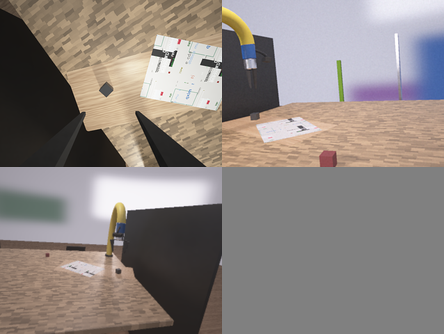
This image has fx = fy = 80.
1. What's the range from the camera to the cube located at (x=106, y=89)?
271 millimetres.
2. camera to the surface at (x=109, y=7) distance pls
251 millimetres.
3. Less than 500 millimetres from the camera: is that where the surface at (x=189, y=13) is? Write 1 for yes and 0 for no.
1
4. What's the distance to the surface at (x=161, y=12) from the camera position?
252 millimetres.
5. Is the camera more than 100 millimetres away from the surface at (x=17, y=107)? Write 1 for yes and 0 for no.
1
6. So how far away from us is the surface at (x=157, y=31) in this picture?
263 millimetres.
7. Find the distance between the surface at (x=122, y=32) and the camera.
265 millimetres.
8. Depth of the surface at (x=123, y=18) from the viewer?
257 millimetres.
